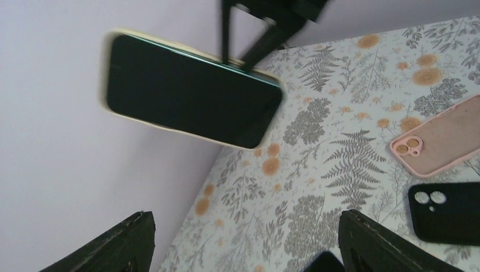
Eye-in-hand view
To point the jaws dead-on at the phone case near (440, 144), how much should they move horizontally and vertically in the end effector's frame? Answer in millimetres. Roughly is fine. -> right by 288 mm and down by 91 mm
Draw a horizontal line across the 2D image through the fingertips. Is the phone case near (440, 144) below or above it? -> above
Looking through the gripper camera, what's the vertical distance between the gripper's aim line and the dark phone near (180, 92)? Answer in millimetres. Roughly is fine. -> up by 18 mm
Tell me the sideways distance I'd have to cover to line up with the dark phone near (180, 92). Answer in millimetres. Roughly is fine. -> left by 53 mm
